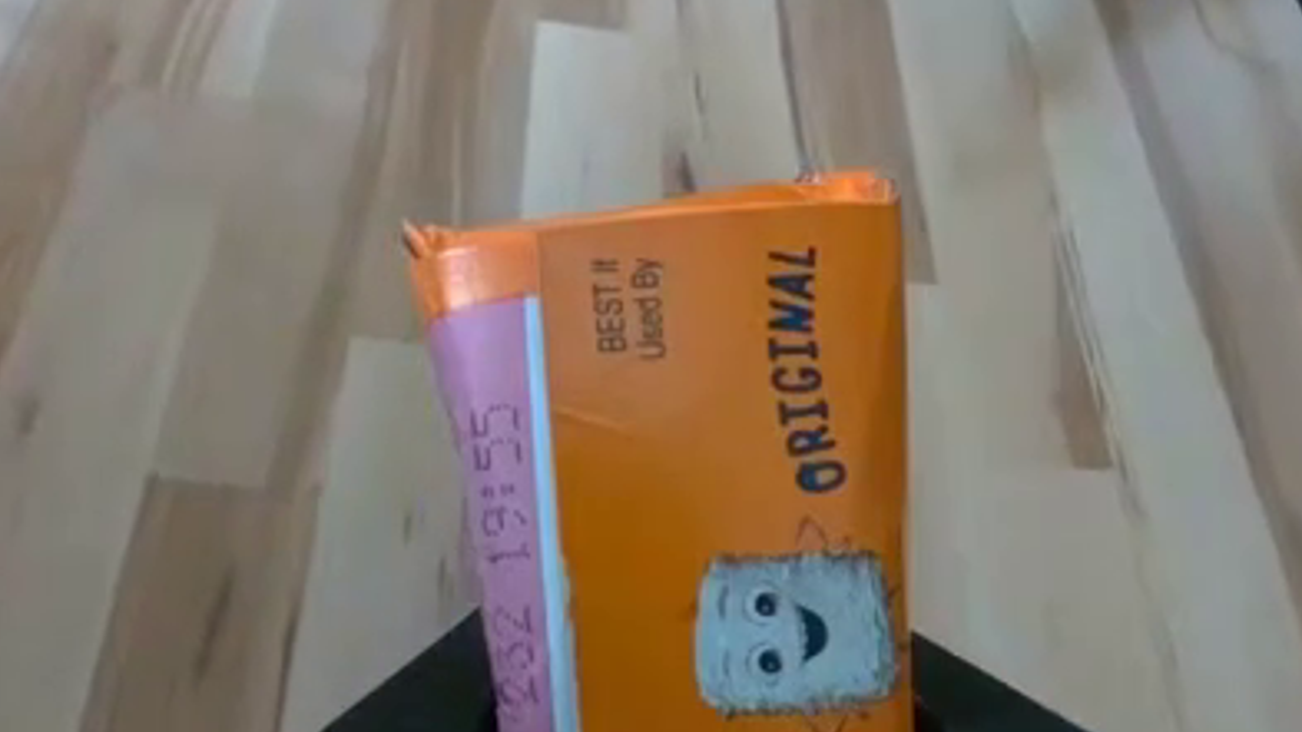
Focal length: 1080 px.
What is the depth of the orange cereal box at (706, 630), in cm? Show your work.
Actual size: about 2.9 cm
Opposite edges: (491, 654), (902, 609)
Size in the image = sqrt((902 - 491)^2 + (654 - 609)^2) = 413 px
Distance from the camera = focal length * actual size / size in the image = 1080 * 2.9 / 413 = 7.6 cm
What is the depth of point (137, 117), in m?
0.333
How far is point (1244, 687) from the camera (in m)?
0.282
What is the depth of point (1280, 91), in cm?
41.5
